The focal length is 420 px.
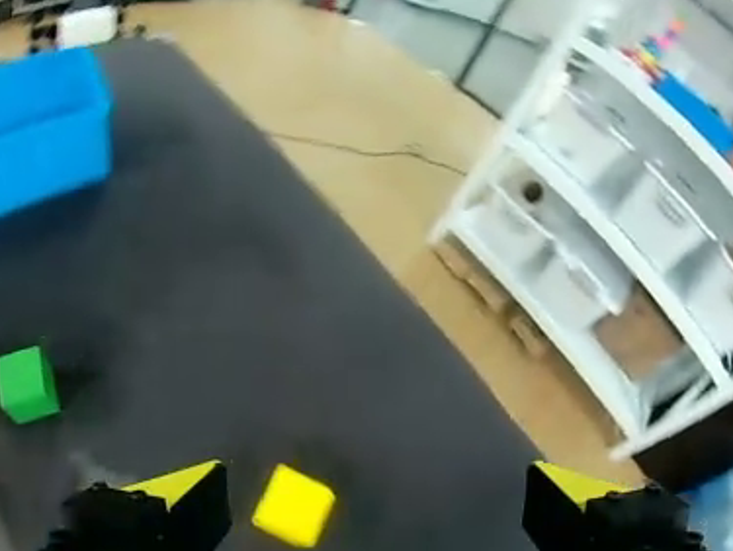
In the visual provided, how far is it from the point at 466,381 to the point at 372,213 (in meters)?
1.34

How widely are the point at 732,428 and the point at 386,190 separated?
65.57 inches

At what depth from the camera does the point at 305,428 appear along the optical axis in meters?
0.23

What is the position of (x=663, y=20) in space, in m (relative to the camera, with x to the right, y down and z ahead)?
(1.023, -0.970, 0.980)

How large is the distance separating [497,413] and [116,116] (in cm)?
46.4

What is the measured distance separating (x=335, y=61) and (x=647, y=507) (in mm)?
2898

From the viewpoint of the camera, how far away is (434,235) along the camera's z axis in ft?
5.18

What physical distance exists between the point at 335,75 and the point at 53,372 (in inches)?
99.61

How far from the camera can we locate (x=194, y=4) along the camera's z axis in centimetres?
266.5

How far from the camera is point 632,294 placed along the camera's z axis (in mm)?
1204

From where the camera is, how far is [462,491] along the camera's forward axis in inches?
9.28

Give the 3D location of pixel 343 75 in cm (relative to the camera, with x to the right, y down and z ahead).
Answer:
(-16.0, -126.7, 238.7)

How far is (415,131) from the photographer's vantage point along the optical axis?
218.4cm

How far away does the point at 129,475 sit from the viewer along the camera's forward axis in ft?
0.58

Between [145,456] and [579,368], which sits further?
[579,368]

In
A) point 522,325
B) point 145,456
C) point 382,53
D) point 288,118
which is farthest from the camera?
point 382,53

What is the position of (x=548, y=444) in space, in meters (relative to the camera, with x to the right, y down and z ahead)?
(0.596, 0.546, 1.180)

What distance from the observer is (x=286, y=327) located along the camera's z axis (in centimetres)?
27.3

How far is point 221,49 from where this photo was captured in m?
2.17

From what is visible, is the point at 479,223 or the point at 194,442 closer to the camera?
the point at 194,442

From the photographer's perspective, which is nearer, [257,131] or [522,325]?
[257,131]

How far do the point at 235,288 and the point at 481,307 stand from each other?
1.30 m

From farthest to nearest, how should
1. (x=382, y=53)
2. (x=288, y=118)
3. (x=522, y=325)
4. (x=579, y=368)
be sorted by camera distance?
(x=382, y=53) → (x=288, y=118) → (x=522, y=325) → (x=579, y=368)
